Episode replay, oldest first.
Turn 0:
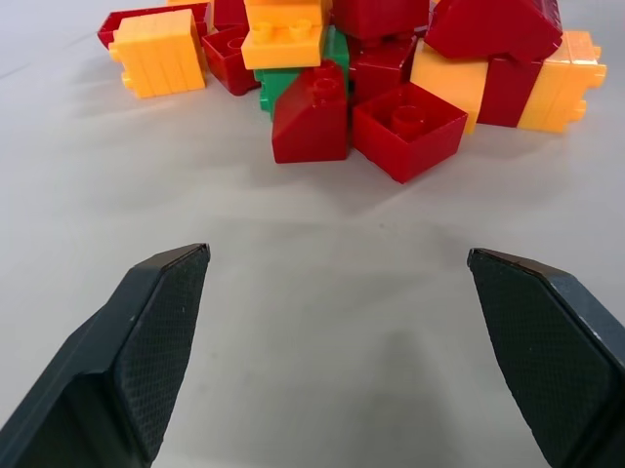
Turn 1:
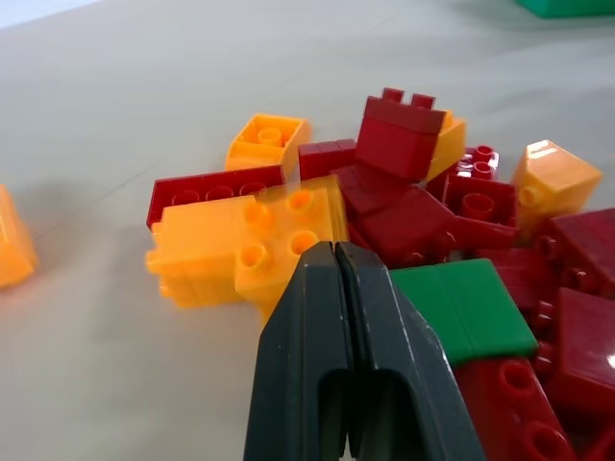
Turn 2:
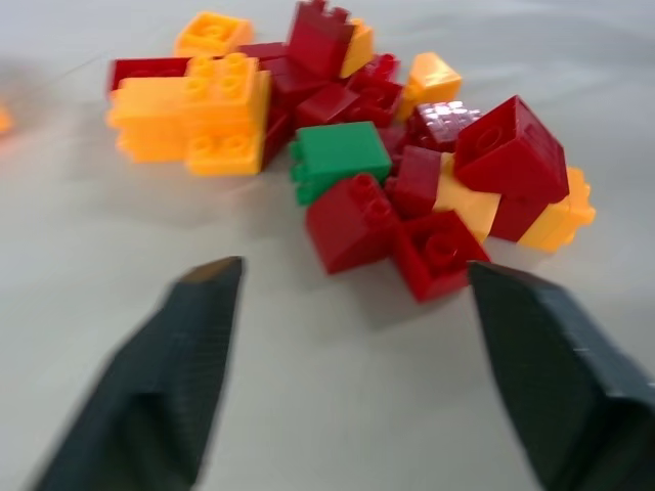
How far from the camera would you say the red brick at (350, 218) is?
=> I'd estimate 16.6 cm.
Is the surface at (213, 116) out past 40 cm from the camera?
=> no
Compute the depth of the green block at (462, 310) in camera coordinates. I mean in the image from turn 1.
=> It's roughly 11.1 cm from the lens.
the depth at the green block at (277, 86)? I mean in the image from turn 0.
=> That's 17.7 cm.
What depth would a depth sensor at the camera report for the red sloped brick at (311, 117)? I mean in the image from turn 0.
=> Looks like 15.7 cm.
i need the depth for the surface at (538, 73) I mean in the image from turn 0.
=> It's about 15.6 cm away.
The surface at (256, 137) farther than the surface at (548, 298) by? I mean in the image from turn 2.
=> Estimated 11.7 cm.
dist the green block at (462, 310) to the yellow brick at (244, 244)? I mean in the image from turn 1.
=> ~7.1 cm
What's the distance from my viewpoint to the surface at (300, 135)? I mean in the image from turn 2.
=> Roughly 18.3 cm from the viewpoint.
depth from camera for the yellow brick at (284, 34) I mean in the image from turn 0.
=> The yellow brick at (284, 34) sits about 16.4 cm away.
